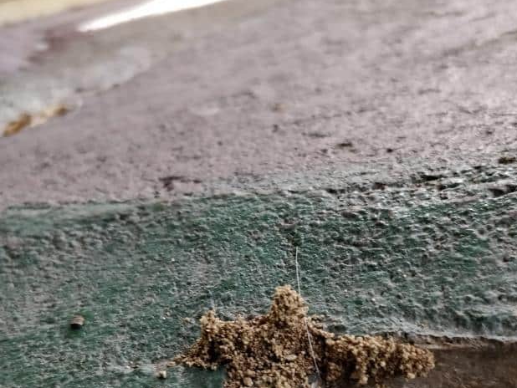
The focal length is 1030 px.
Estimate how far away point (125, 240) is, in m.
0.35
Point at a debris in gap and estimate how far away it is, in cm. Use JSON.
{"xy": [290, 355], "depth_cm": 27.7}
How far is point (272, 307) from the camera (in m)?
0.29
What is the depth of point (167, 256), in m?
0.33
